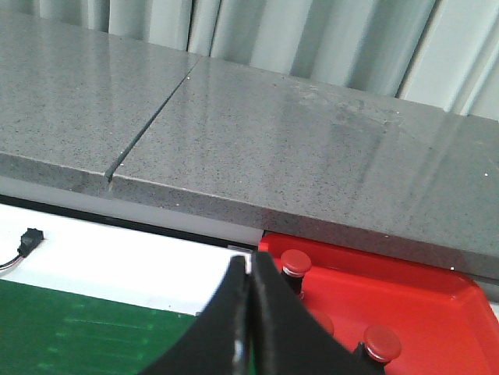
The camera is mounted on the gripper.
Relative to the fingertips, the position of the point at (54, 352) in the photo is lower.
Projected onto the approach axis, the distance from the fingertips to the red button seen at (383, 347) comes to 20.9 centimetres.
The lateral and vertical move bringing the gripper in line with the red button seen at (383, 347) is 13.3 centimetres right and 22.4 centimetres down.
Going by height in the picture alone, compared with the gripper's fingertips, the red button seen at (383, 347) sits lower.
